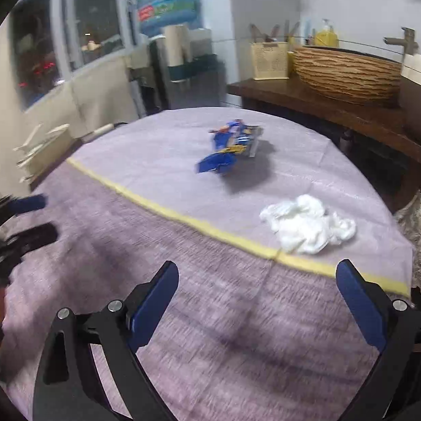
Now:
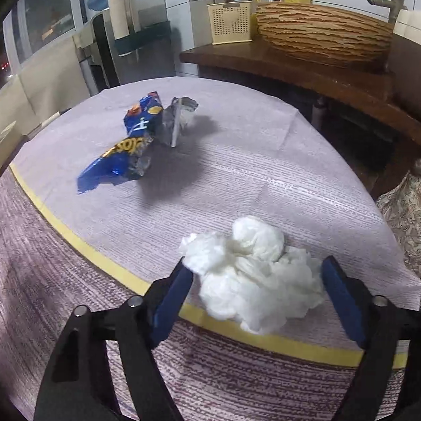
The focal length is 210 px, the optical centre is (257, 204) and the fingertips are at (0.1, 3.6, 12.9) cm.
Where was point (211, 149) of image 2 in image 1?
[274, 161]
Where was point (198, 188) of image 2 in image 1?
[268, 183]
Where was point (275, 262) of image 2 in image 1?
[322, 217]
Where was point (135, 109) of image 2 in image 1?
[224, 128]
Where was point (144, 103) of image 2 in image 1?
[232, 126]
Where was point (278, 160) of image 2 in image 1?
[318, 170]
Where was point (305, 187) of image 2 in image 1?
[336, 186]
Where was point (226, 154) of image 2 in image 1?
[284, 165]
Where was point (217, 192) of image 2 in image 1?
[281, 186]
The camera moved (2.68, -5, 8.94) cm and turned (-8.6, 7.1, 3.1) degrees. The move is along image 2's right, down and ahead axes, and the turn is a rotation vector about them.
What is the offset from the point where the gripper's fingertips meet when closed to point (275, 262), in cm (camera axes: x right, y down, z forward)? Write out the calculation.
Match in image 1: (322, 217)
Lens distortion: small
Corrected for the turn = (322, 217) rotated by (8.6, -7.1, -3.1) degrees = (294, 183)
Disparity in y = 183 - 262 = -79 px
Pixels from centre = 183 - 204 = -21 px
Depth = (focal length * move down - pixels from centre * move ahead) / disparity = (210 * (-5) - (-21) * 8.94) / (-79) = (-1050 - (-187.74)) / (-79) = -862.26 / (-79) = 10.9 cm
Right of the camera ~ 1.0 cm
Down from the camera ~ 3.2 cm
From the fingertips = (right, down, depth) - fingertips = (1.0, 3.2, 10.9) - (0.1, 3.6, 12.9) = (0.9, -0.4, -2.0) cm
Between the fingers? yes
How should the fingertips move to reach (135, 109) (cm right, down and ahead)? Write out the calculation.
Match in image 1: (224, 128)
Lens distortion: too large to triangulate
Depth ~ 15.1 cm
Right of the camera ~ -11.0 cm
Down from the camera ~ -8.5 cm
From the fingertips = (right, down, depth) - fingertips = (-11.0, -8.5, 15.1) - (0.1, 3.6, 12.9) = (-11.1, -12.1, 2.2) cm
Between the fingers? no
